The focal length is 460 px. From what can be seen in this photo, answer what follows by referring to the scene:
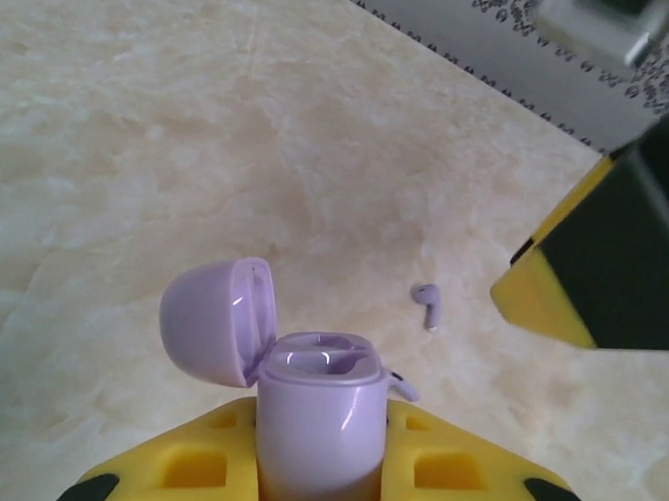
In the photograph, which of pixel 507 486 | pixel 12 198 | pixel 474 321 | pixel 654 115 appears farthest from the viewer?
pixel 654 115

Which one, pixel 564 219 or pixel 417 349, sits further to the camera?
pixel 417 349

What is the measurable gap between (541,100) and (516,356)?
1.388ft

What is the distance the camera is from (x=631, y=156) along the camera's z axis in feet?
0.41

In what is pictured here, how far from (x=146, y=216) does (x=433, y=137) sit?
27.8 cm

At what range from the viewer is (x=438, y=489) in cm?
6.6

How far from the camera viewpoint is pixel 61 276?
0.25m

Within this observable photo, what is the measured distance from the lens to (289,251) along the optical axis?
0.31 meters

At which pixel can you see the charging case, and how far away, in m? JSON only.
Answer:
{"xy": [311, 455], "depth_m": 0.068}

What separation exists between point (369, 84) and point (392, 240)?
201mm

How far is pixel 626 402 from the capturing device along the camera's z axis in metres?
0.32

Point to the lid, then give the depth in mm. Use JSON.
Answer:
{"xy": [214, 322], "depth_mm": 75}

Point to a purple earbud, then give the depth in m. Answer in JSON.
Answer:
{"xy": [431, 303], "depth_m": 0.310}

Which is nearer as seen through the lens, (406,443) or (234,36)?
(406,443)

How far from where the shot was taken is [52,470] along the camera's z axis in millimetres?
192

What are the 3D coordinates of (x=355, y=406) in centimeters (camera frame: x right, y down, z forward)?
(0.3, 2.3, 6.8)

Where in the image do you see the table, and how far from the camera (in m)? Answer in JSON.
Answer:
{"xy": [127, 152], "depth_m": 0.313}

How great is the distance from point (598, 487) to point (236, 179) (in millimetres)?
303

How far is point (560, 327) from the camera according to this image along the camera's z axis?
14.7 cm

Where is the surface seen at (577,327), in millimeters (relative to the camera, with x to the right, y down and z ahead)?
(75, 24, 142)

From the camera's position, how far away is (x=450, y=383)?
0.28 metres
